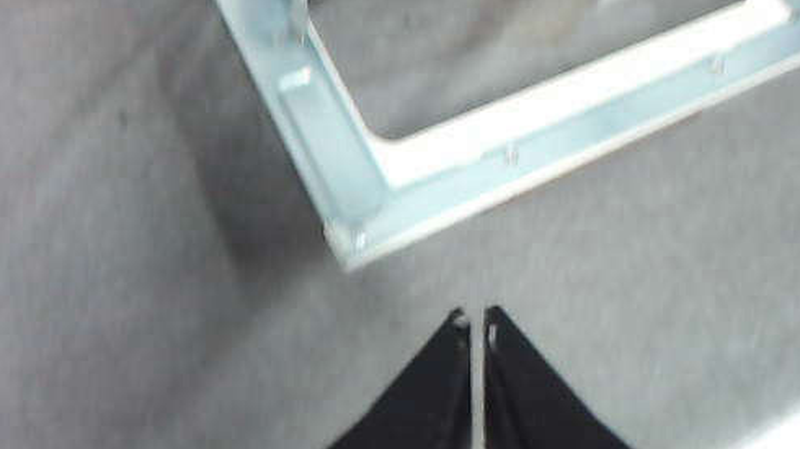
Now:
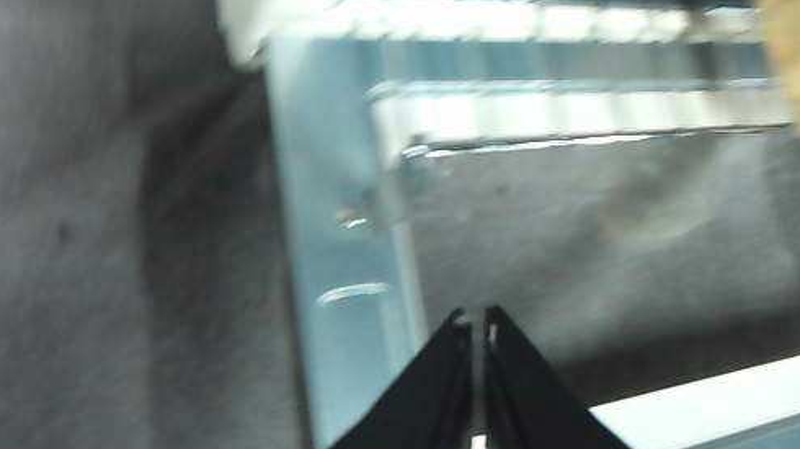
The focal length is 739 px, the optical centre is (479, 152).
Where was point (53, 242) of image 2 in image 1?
[118, 125]
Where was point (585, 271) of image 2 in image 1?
[483, 55]
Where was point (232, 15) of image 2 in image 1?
out of view
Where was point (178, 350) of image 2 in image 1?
[214, 165]
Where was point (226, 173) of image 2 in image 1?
[211, 60]
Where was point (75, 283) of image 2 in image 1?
[139, 143]
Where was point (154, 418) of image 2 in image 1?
[212, 204]
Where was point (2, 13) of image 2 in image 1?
[44, 9]
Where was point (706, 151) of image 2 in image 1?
out of view
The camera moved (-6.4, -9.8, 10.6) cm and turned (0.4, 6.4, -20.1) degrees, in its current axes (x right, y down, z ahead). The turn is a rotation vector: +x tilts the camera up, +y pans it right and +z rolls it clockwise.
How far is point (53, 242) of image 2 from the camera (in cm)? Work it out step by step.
In image 1: (118, 125)
Lens distortion: small
Corrected for the turn = (118, 125) rotated by (-0.4, -6.4, 20.1) degrees = (45, -16)
Parallax in y = -16 - 242 = -258 px
Pixels from centre = -16 - 152 = -168 px
Depth = (focal length · move down - pixels from centre · move ahead) / parallax = (739 · (-9.8) - (-168) · 10.6) / (-258) = (-7242.2 - (-1780.8)) / (-258) = -5461.4 / (-258) = 21.2 cm
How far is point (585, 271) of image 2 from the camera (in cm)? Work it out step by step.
In image 1: (483, 55)
Lens distortion: small
Corrected for the turn = (483, 55) rotated by (-0.4, -6.4, 20.1) degrees = (434, 53)
Parallax in y = 53 - 271 = -218 px
Pixels from centre = 53 - 152 = -99 px
Depth = (focal length · move down - pixels from centre · move ahead) / parallax = (739 · (-9.8) - (-99) · 10.6) / (-218) = (-7242.2 - (-1049.4)) / (-218) = -6192.8 / (-218) = 28.4 cm
